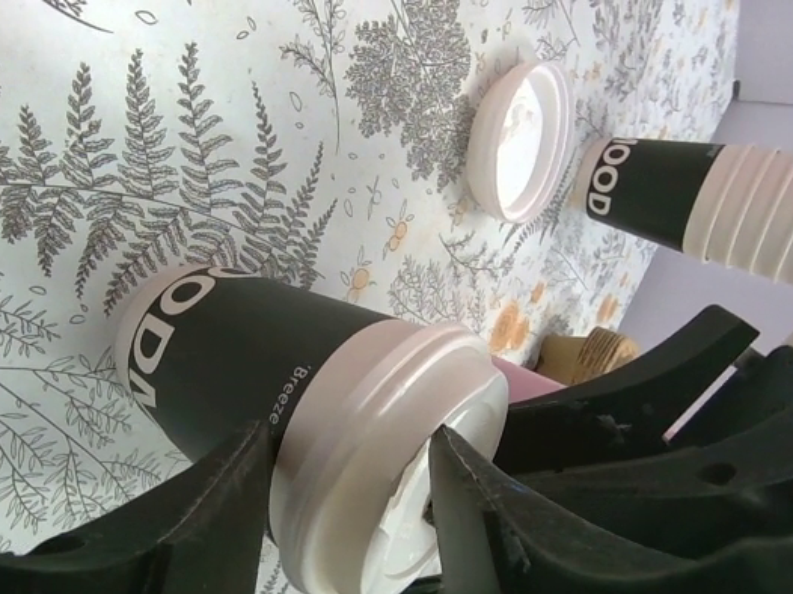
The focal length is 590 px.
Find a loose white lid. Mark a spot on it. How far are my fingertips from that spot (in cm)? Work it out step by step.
Where the fingertips would meet: pixel (349, 439), depth ≈ 14.9 cm
Loose white lid: pixel (520, 121), depth ≈ 34.6 cm
Forward = object depth − fingertip depth = 34.6 − 14.9 = 19.7 cm
Right of the fingertips ≈ 9.9 cm
Down from the fingertips ≈ -16.3 cm
Distance = √(forward² + right² + down²) = √(19.7² + 9.9² + (-16.3)²) = 27.4 cm
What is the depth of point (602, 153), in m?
0.464
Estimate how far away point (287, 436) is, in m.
0.145
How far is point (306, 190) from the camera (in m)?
0.252
